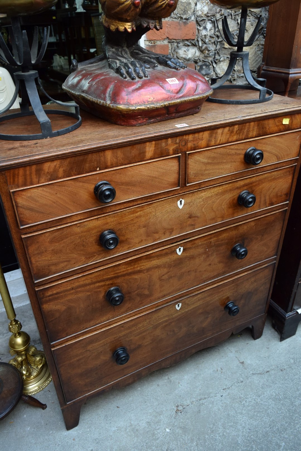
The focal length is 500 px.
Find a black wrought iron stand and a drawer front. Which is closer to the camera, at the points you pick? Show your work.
Black wrought iron stand: at (245, 61), depth ≈ 181.2 cm
Drawer front: at (149, 222), depth ≈ 163.7 cm
Depths: 163.7 < 181.2
Answer: drawer front
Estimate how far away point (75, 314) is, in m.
1.66
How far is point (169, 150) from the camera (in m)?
1.56
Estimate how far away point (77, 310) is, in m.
1.65
